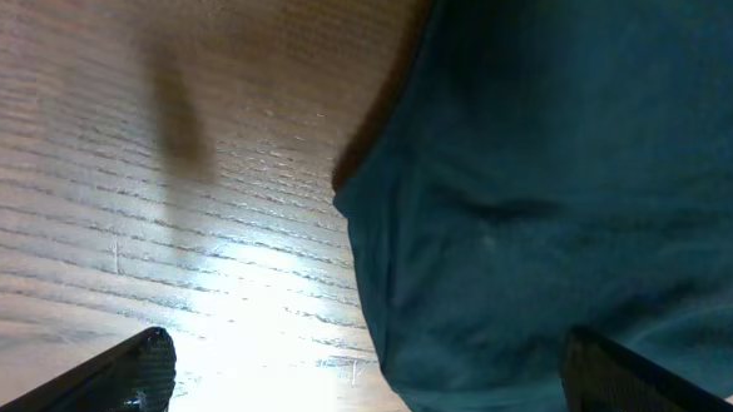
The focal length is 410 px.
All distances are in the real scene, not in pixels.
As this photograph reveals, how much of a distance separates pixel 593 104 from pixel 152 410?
0.179m

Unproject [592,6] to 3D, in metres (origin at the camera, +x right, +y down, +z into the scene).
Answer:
(0.085, -0.075, 0.152)

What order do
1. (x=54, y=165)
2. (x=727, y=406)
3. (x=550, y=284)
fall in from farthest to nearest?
1. (x=550, y=284)
2. (x=54, y=165)
3. (x=727, y=406)

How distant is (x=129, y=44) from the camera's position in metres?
0.121

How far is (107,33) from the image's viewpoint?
11.9cm

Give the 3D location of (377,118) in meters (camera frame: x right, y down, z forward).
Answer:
(0.004, -0.031, 0.145)

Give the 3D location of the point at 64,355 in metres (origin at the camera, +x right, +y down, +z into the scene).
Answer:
(-0.108, 0.053, 0.142)

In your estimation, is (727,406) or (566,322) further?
(566,322)

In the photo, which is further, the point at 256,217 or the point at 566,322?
the point at 566,322

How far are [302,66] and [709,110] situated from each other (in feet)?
0.583

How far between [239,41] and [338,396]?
145 millimetres

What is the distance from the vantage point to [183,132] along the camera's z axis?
0.431 ft

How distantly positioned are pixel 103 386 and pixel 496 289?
145mm

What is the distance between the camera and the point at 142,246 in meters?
0.138

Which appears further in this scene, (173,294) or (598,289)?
(598,289)

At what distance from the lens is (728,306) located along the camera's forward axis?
0.203 meters

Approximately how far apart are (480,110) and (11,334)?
0.601 ft

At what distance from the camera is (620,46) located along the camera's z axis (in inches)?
6.29

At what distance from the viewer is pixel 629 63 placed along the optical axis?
163mm

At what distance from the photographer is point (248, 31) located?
12.8cm

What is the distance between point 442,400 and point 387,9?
0.157 m

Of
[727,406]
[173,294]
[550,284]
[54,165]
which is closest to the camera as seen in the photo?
[727,406]

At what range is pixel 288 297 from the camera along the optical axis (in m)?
0.157
